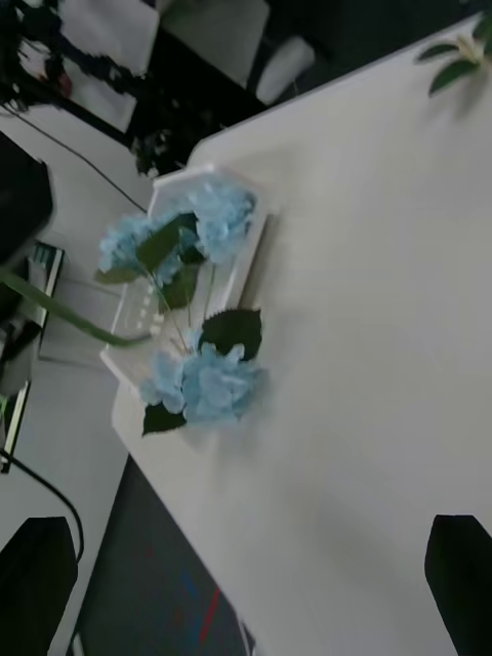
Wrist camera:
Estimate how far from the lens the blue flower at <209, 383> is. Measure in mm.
509 millimeters
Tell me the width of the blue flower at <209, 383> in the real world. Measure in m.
0.102 meters
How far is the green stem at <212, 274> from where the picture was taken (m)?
0.727 meters
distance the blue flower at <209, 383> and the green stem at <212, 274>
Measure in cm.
27.6 centimeters
